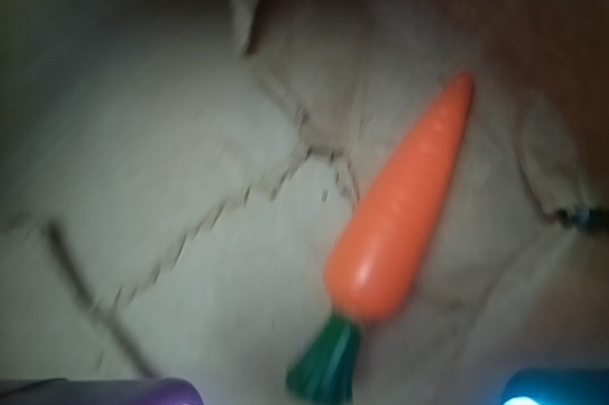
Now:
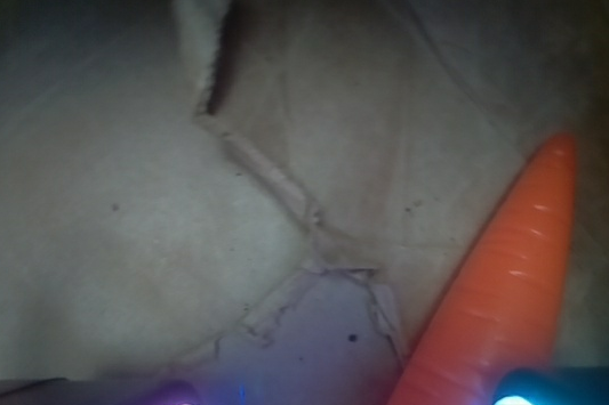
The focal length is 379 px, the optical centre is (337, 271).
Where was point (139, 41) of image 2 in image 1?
[211, 20]
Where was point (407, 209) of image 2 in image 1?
[362, 119]
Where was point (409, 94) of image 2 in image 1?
[368, 47]
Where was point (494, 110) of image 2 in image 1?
[425, 56]
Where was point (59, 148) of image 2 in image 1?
[167, 81]
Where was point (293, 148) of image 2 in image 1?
[294, 82]
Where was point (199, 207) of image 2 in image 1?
[240, 115]
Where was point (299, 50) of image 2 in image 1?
[301, 23]
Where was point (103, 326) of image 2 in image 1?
[186, 180]
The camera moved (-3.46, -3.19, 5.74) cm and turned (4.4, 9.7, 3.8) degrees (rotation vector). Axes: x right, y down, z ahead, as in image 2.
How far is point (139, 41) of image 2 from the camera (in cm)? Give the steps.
Match in image 1: (211, 20)
Lens distortion: too large to triangulate
Estimated depth ≈ 7.8 cm
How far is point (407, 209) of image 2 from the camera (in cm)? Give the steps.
Match in image 1: (362, 119)
Lens distortion: small
With the camera's turn undone = (362, 119) rotated by (-4.4, -9.7, -3.8) degrees = (289, 152)
Shift in x = 289 − 407 = -118 px
Pixels from centre = 289 − 337 = -48 px
Depth = (focal length × move right − pixels from centre × move ahead) ÷ shift = (379 × (-3.46) − (-48) × 5.74) ÷ (-118) = (-1311.34 − (-275.52)) ÷ (-118) = -1035.82 ÷ (-118) = 8.8 cm
